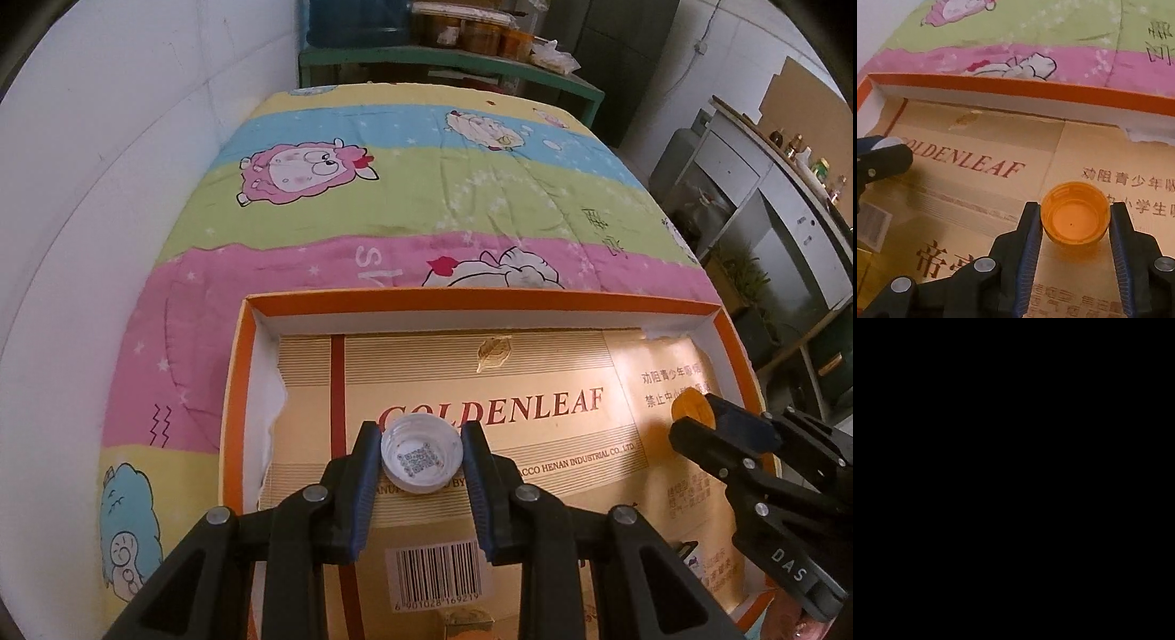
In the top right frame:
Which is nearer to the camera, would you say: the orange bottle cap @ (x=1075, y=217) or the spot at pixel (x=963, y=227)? The orange bottle cap @ (x=1075, y=217).
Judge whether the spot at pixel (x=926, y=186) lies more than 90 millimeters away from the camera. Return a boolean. True
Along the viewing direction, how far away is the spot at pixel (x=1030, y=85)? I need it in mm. 166 millimeters.
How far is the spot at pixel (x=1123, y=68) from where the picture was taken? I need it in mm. 191 millimeters.
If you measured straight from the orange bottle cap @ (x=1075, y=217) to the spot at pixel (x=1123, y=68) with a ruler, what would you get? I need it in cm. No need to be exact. 13 centimeters.
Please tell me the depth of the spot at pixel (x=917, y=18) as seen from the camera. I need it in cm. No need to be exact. 34 centimeters.
